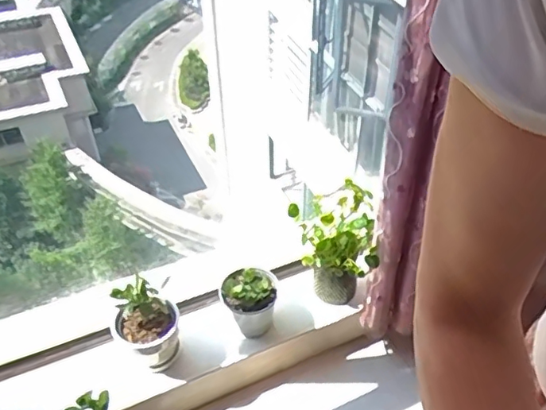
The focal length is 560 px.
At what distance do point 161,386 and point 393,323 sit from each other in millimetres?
564

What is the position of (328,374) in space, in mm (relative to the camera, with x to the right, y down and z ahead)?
(141, 431, 1377)

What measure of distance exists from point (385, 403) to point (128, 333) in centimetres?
62.4

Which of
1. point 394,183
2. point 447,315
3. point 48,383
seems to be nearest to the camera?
point 447,315

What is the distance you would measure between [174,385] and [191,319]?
0.544ft

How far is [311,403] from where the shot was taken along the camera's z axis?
4.313 ft

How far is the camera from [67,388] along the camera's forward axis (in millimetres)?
1185

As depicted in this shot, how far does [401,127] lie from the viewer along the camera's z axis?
3.355ft

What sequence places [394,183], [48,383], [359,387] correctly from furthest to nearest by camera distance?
[359,387] → [48,383] → [394,183]

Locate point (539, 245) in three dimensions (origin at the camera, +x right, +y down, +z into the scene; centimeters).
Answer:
(15.0, 2.3, 29.7)

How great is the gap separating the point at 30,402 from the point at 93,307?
24.0cm

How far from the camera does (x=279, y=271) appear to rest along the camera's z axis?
143.5cm

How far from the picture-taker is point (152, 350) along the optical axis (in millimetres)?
1163

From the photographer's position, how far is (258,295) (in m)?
1.253

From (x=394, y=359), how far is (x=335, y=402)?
0.191m

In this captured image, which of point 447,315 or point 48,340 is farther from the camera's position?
point 48,340

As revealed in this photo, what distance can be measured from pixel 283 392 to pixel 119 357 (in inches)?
15.28

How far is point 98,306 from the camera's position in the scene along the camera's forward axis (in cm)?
131.2

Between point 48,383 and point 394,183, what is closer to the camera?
point 394,183

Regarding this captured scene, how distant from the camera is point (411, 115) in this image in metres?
0.994

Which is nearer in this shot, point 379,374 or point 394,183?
point 394,183

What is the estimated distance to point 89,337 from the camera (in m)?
1.303

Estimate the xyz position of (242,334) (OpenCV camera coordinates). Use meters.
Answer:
(-0.070, 0.306, 1.311)
